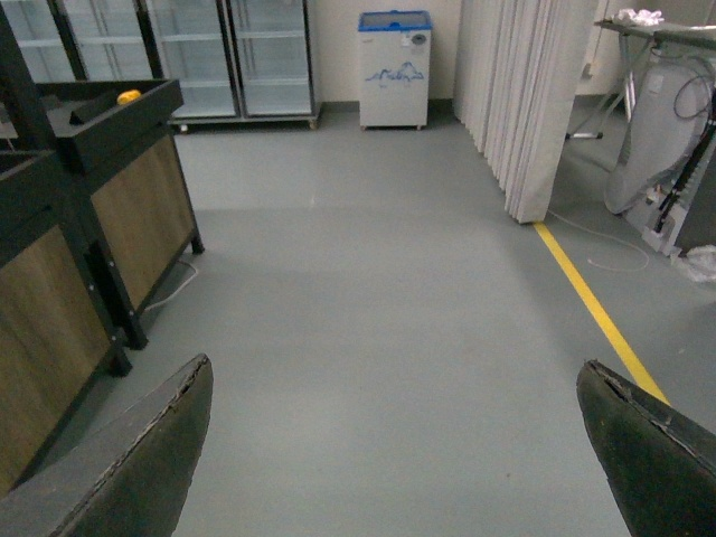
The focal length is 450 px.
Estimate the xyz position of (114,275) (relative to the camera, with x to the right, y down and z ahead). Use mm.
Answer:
(-675, 6, 1226)

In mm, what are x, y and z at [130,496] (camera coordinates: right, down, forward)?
(-36, 35, 70)

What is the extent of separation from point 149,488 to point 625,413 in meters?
0.087

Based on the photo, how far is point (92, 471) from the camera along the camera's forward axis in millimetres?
65

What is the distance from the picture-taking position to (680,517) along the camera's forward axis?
0.237 feet

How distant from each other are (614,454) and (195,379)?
0.084m

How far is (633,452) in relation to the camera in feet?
0.268

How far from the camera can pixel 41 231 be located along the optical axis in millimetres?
1008

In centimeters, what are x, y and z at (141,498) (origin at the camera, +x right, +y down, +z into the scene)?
(-3.6, 3.7, 7.3)

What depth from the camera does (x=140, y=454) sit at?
7.1 centimetres

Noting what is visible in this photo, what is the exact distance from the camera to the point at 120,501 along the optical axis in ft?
0.221

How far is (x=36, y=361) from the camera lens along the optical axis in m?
0.975

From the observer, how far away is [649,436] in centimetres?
7.8

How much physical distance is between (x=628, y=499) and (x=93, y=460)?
9.4cm

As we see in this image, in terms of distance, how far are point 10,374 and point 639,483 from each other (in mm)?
1143

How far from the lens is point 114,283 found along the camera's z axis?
1227 millimetres
